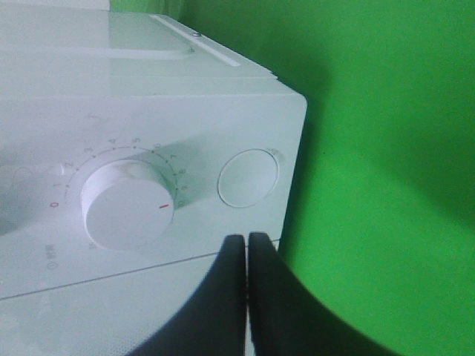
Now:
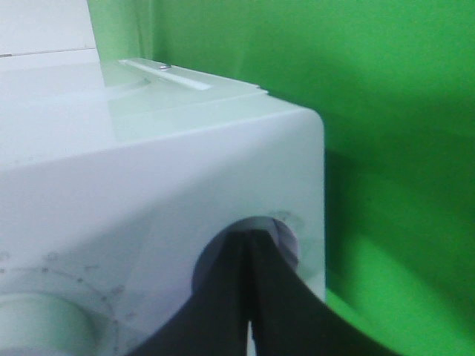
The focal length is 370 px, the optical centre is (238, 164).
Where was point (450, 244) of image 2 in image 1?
[357, 180]
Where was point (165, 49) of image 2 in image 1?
[193, 15]
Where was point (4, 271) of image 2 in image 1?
[135, 147]
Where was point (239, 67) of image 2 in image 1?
[256, 50]
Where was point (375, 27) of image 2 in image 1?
[346, 57]
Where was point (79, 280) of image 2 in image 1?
[166, 161]
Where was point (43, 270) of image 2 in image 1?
[152, 152]
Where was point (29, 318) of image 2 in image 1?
[147, 172]
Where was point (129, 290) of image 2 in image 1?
[187, 173]
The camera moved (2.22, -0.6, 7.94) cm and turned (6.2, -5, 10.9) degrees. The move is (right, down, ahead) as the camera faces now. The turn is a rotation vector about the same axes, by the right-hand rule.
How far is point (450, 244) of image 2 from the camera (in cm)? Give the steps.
Same point in image 1: (357, 180)
Lens distortion: small
With the camera's turn undone = (357, 180) rotated by (-6.2, 5, -10.9) degrees = (399, 194)
Shift in x = 399 - 450 = -51 px
Pixels from centre = 399 - 238 = 161 px
Depth = (focal length * move right - pixels from centre * move ahead) / shift = (370 * 2.22 - 161 * 7.94) / (-51) = (821.4 - 1278.34) / (-51) = -456.94 / (-51) = 9.0 cm
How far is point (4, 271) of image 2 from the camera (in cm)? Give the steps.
Same point in image 1: (135, 147)
Lens distortion: small
With the camera's turn undone = (135, 147) rotated by (-6.2, 5, -10.9) degrees = (171, 203)
Shift in x = 171 - 4 = 167 px
Pixels from centre = 171 - 238 = -67 px
Depth = (focal length * move right - pixels from centre * move ahead) / shift = (370 * 2.22 - (-67) * 7.94) / 167 = (821.4 - (-531.98)) / 167 = 1353.38 / 167 = 8.1 cm
